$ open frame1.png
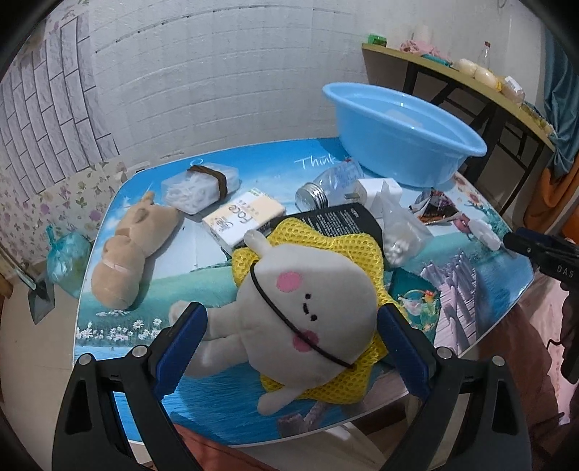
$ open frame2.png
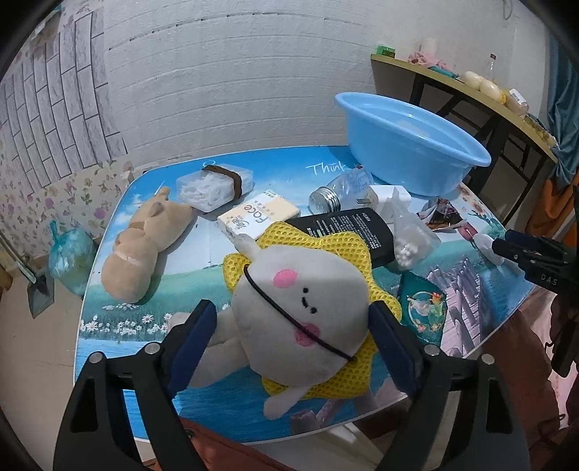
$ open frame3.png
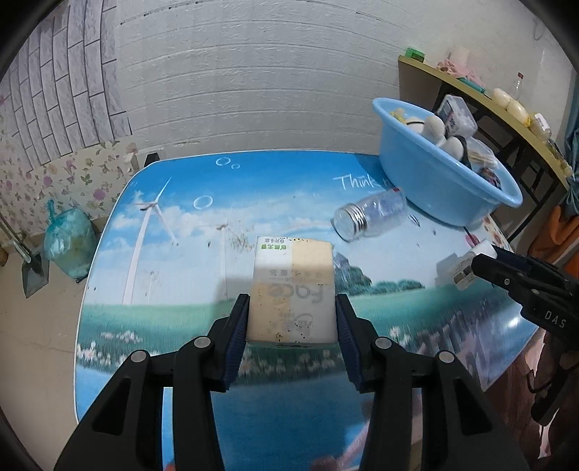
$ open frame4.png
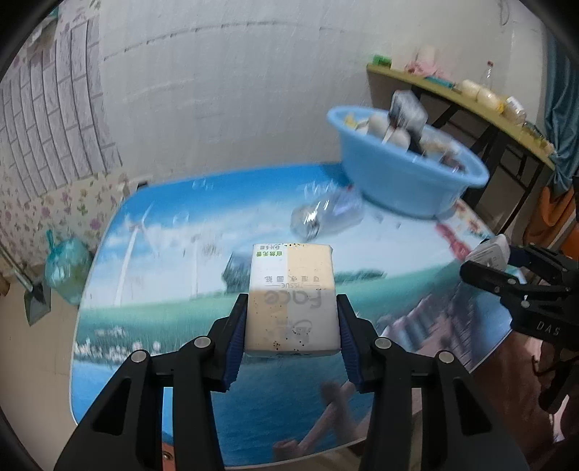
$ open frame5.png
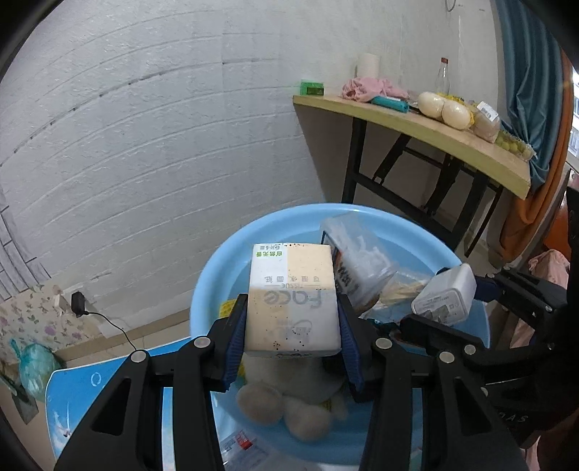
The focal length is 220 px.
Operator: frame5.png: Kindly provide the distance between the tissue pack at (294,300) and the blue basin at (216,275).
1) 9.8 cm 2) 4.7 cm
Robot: 1
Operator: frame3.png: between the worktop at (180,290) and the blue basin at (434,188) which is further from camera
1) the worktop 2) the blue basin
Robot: 2
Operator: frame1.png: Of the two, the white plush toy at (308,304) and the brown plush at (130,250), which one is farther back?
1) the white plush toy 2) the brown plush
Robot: 2
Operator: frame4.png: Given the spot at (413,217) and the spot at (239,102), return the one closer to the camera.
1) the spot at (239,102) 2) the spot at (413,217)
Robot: 2
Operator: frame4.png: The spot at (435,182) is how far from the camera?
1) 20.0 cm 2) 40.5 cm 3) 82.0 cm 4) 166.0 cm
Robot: 1
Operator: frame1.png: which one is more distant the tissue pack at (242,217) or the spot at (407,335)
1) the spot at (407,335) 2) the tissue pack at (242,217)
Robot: 2
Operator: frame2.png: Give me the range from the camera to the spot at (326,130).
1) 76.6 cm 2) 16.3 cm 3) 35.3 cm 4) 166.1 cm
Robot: 1
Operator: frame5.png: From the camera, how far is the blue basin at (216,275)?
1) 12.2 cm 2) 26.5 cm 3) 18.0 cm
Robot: 3
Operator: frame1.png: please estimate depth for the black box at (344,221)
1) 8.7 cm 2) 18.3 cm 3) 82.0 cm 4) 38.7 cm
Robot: 2
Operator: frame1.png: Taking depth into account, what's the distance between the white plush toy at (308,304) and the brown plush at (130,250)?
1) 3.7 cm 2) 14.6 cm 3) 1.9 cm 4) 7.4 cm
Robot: 2
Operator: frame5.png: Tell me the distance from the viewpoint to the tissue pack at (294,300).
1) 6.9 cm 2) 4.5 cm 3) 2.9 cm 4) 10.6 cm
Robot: 4
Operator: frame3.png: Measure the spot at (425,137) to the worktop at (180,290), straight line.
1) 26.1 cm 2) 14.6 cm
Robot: 1
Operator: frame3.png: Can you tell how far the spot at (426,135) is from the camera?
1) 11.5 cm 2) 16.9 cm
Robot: 2
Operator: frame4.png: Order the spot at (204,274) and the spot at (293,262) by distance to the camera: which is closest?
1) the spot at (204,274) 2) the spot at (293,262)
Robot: 2
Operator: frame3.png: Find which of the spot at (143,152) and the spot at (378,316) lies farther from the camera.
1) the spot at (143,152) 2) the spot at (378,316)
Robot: 1
